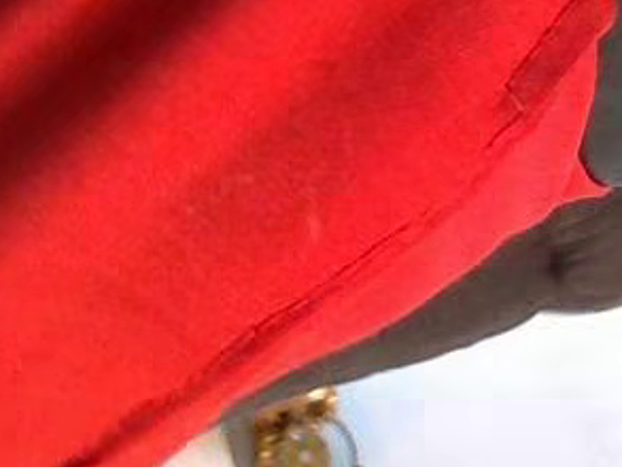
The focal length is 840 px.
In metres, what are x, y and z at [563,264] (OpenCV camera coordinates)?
(0.219, 0.028, 0.710)

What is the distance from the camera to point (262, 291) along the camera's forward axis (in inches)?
2.47

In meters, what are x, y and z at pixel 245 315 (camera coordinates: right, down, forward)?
(-0.005, 0.006, 0.064)

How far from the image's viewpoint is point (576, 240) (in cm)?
70.4

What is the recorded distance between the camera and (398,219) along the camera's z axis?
62 mm

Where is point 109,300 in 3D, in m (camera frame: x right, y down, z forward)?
(-0.014, 0.005, 0.062)

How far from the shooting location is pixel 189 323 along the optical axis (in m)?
0.064

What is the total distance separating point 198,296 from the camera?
0.062 meters

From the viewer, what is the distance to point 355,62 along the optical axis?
0.056 metres

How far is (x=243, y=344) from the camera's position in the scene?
67mm

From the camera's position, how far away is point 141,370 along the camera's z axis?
0.215 ft

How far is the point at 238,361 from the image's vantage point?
0.068m
